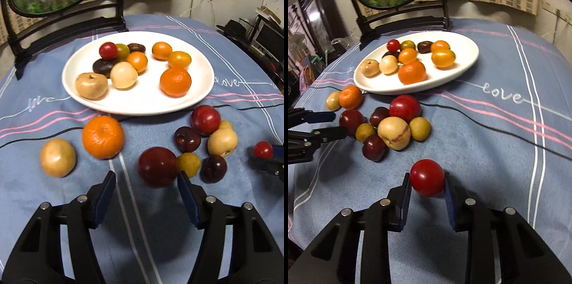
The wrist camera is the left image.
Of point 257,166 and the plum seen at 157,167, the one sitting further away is point 257,166.
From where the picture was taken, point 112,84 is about 7.5 inches away.
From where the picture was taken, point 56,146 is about 4.9 inches away.
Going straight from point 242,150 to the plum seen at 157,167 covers 5.6 inches.
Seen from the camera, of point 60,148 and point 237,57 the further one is point 237,57.
